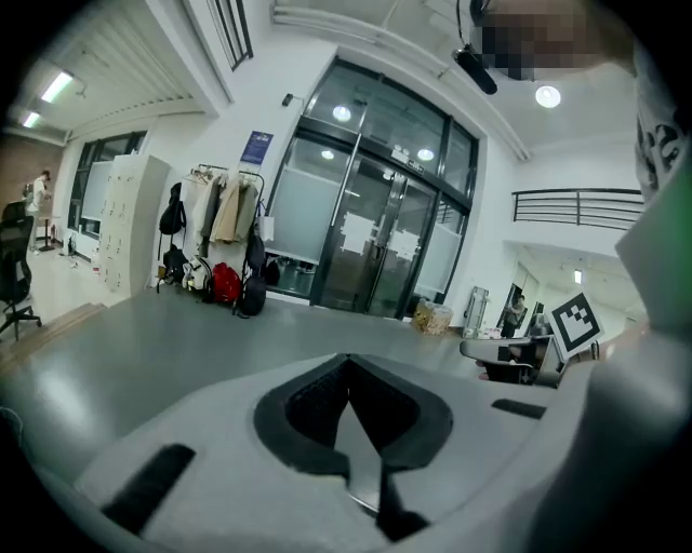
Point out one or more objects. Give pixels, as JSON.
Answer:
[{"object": "tall glass entrance door", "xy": [378, 239]}]

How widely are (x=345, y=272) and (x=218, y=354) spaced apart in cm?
199.0

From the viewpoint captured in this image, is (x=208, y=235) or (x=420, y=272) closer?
(x=208, y=235)

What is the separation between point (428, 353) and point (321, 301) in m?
1.769

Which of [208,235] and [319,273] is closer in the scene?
[208,235]

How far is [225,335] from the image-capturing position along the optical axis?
1205 millimetres

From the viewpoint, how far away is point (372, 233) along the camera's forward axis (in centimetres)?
257.8

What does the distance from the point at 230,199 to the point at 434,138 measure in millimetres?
3823

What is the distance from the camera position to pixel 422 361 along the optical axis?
173.7 cm

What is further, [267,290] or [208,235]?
[267,290]

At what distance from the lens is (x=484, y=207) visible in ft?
8.952

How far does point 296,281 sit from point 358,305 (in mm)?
1111

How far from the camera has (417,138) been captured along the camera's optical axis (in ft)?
8.157

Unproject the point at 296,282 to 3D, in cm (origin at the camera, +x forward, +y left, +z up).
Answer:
(248.2, 77.6, -14.3)

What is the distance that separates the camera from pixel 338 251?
250.5 centimetres

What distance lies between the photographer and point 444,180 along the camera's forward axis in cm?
265.8

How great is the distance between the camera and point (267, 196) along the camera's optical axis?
6.447 feet

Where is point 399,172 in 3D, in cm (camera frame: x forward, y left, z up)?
(246.7, -91.0, 174.0)
